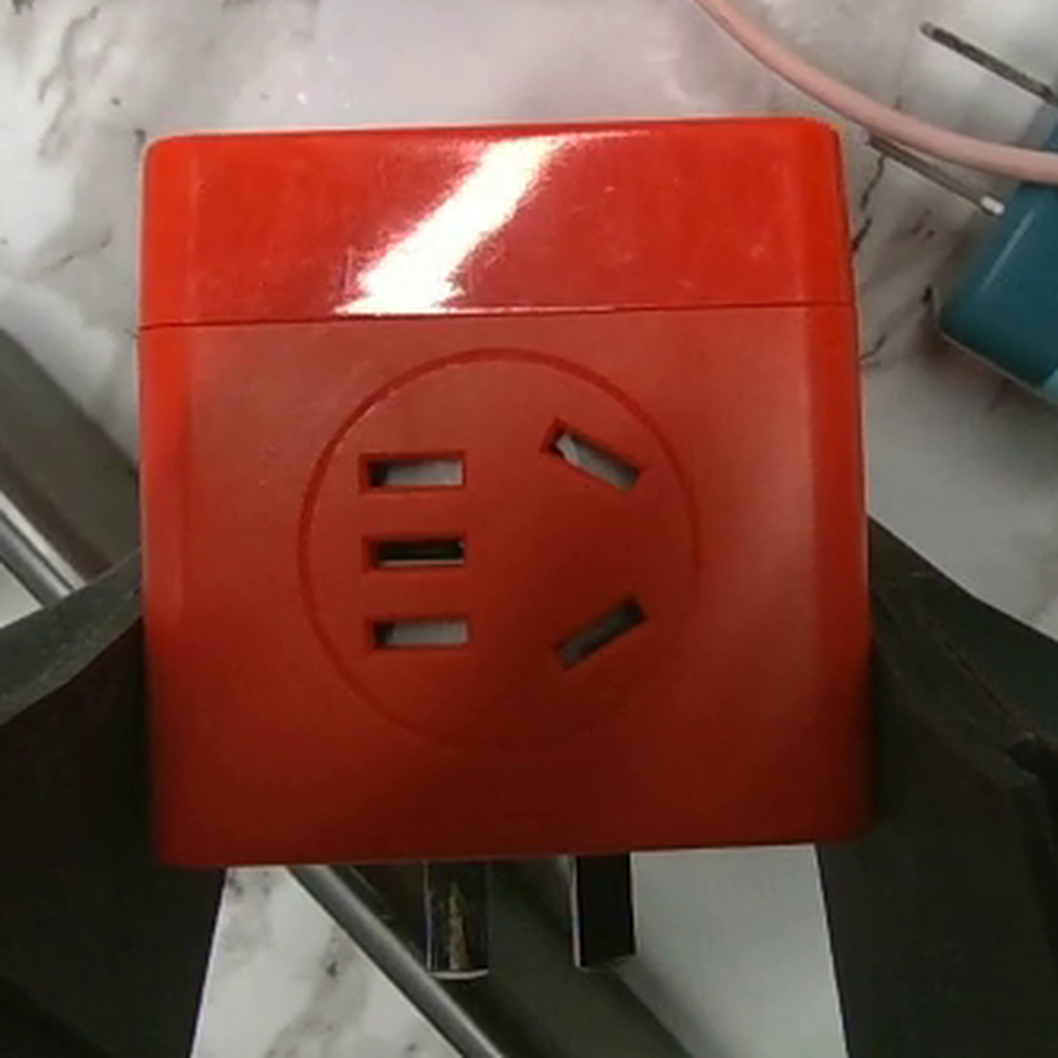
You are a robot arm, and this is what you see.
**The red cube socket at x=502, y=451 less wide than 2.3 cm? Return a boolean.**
False

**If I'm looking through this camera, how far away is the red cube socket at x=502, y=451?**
0.098 m

